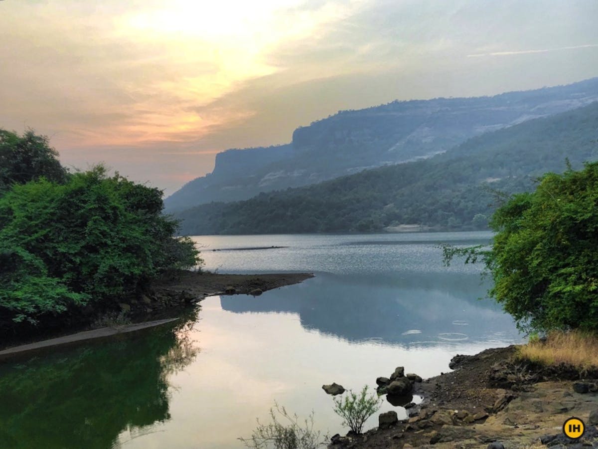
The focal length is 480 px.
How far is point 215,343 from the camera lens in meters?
20.2

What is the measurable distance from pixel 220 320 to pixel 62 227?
9.06 m

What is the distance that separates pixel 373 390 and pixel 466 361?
3.67 meters

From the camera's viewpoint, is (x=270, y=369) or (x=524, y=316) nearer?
(x=524, y=316)

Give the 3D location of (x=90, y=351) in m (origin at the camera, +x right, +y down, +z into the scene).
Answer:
(-8.35, 5.08, 19.03)

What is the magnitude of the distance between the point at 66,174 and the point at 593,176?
29.0 meters

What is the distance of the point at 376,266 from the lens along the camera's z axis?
4916 centimetres

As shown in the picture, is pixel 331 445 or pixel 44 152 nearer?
pixel 331 445

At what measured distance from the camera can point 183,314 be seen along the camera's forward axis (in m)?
26.9

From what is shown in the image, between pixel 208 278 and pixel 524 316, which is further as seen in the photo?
pixel 208 278

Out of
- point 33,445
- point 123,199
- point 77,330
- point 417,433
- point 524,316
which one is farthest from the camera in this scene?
point 123,199

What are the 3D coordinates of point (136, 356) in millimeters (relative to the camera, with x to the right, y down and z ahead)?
(-6233, 5068, 18203)

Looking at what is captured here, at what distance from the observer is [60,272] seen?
72.3 feet

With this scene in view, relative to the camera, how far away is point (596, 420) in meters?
7.03

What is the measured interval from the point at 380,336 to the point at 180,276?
24.1 m

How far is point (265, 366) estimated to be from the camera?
16125 millimetres

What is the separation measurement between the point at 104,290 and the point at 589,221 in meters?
20.1

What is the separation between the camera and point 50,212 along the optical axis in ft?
72.3

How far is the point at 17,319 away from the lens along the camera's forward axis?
17.5m

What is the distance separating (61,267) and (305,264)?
36.1 metres

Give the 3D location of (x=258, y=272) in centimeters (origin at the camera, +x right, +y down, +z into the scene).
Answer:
(-409, 490, 4841)

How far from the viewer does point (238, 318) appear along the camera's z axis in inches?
1022

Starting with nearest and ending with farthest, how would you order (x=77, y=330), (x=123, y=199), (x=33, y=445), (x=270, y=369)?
(x=33, y=445) < (x=270, y=369) < (x=77, y=330) < (x=123, y=199)
